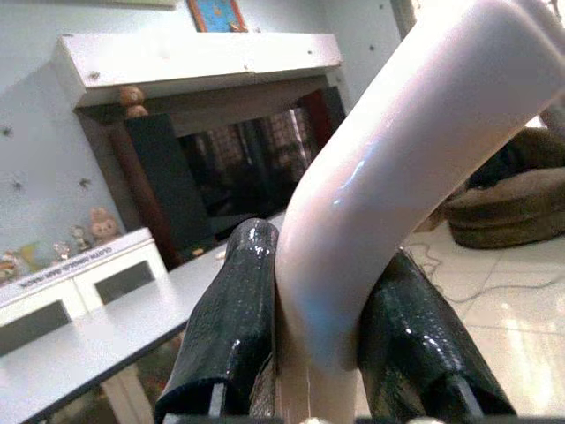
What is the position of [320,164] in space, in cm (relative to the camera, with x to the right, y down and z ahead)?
(0.7, -0.9, 7.0)

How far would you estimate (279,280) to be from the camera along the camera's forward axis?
70 mm

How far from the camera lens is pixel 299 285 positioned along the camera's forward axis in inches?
2.62

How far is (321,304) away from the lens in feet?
0.221

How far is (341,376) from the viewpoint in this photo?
0.076 metres

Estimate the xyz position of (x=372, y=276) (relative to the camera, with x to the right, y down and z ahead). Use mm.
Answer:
(16, 12, 65)

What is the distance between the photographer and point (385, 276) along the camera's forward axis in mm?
67

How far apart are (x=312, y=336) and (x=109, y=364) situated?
3.058 feet

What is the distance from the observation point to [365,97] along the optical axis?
0.069 meters

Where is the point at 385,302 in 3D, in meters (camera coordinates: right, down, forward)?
(0.018, 0.016, 0.062)

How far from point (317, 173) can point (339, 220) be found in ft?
0.038

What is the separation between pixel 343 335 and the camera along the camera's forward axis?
7.0 cm

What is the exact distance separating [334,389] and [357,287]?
2.8cm

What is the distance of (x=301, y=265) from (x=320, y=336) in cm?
1.7

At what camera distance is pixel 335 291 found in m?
0.066

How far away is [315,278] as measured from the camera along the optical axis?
0.214 feet
